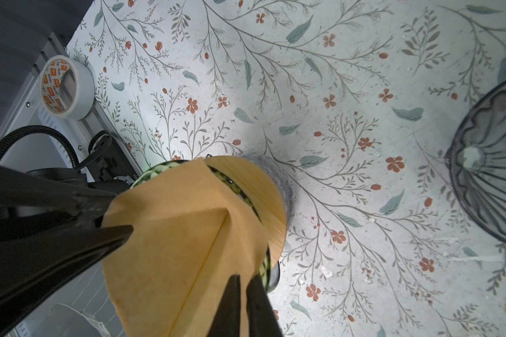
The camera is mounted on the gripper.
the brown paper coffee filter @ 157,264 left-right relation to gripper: left
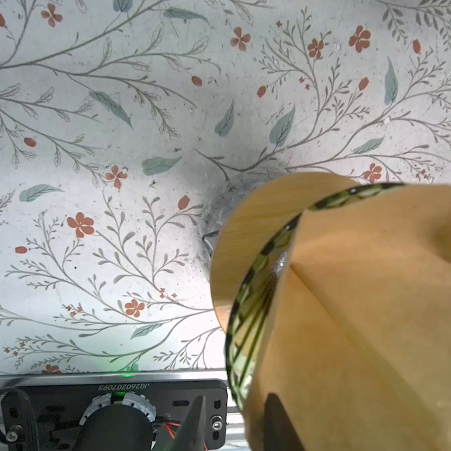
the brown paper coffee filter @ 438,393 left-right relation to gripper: right
